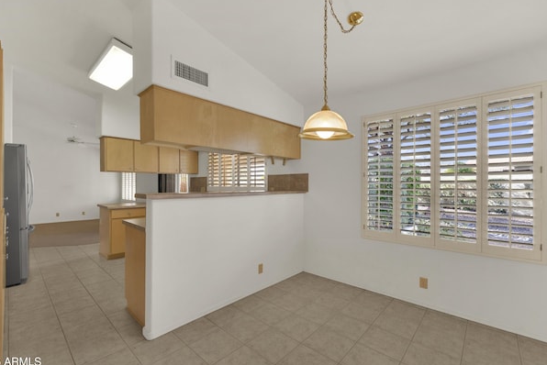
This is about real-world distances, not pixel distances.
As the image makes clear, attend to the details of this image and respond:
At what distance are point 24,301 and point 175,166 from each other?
3.19 m

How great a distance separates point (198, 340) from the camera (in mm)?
2224

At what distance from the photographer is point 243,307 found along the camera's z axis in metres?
2.83

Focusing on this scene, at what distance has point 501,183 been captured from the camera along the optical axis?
94.6 inches

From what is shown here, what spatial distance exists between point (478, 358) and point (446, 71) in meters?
2.58

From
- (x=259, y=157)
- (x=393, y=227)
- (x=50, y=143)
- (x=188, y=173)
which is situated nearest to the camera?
(x=393, y=227)

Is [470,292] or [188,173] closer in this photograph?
[470,292]

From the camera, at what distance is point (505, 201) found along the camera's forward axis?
239 cm

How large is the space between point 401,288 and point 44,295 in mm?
4141

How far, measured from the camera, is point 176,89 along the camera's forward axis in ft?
7.79

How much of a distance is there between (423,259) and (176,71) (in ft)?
10.3

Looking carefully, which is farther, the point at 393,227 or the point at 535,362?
the point at 393,227

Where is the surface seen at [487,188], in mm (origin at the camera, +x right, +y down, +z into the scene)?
(1968, 54, 2462)

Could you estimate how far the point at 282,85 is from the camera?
11.4ft

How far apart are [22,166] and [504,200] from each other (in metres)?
5.44

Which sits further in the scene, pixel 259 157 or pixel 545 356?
pixel 259 157

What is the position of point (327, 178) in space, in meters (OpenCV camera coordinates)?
(0.73, -0.06, 3.63)

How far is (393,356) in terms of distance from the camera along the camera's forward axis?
207 cm

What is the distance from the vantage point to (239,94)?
295 cm

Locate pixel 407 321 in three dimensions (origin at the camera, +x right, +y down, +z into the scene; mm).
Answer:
(1291, 1346, 2572)

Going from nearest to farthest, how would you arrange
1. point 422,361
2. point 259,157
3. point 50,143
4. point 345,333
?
point 422,361
point 345,333
point 259,157
point 50,143

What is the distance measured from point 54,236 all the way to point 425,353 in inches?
308

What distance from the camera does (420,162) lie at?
283 cm
